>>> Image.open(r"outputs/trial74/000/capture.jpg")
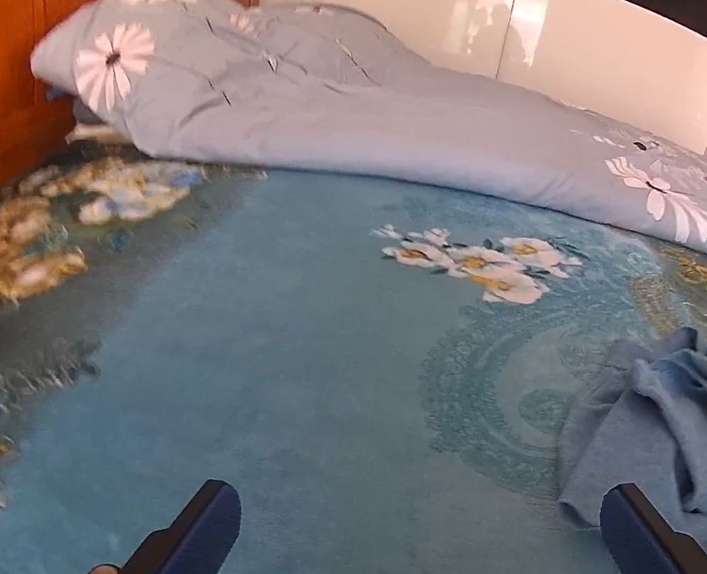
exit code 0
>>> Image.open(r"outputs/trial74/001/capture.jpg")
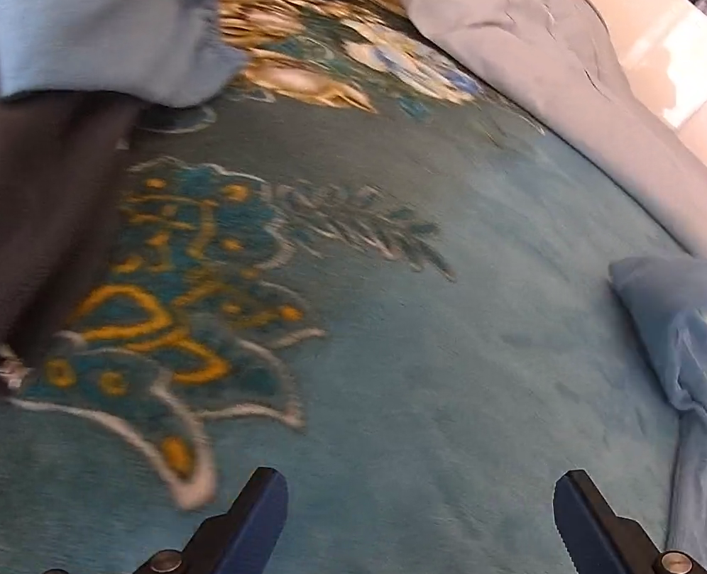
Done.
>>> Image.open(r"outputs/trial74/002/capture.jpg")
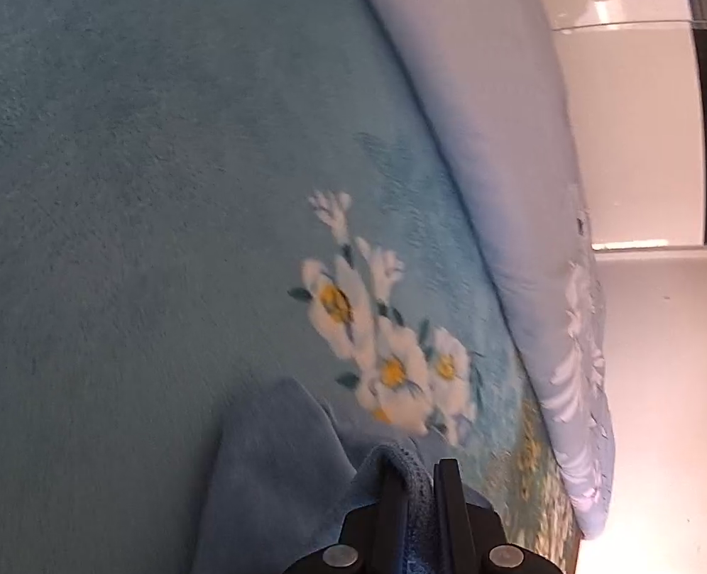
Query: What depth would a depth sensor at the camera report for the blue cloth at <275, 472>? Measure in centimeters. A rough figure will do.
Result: 15
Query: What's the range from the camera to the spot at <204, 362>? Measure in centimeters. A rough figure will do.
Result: 14
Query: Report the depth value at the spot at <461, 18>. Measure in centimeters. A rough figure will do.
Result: 28
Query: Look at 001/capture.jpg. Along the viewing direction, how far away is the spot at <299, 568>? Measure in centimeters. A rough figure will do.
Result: 11
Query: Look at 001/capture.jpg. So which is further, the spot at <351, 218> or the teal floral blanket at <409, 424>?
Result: spot at <351, 218>
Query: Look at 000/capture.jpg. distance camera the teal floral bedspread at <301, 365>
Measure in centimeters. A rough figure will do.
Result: 30
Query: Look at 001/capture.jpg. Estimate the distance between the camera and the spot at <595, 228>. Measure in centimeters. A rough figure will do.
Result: 37
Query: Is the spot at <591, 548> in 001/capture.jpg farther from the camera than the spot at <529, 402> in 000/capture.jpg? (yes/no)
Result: no
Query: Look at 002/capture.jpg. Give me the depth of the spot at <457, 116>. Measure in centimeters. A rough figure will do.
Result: 31
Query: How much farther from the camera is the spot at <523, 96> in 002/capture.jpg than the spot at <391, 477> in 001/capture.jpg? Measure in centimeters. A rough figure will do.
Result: 26
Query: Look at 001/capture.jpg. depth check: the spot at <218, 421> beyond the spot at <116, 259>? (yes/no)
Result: no
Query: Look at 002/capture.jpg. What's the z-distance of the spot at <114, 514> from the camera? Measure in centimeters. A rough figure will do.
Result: 10
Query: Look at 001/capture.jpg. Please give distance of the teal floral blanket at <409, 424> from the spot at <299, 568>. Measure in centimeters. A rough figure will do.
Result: 7
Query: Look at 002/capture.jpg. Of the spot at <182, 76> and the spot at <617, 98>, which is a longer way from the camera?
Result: spot at <617, 98>
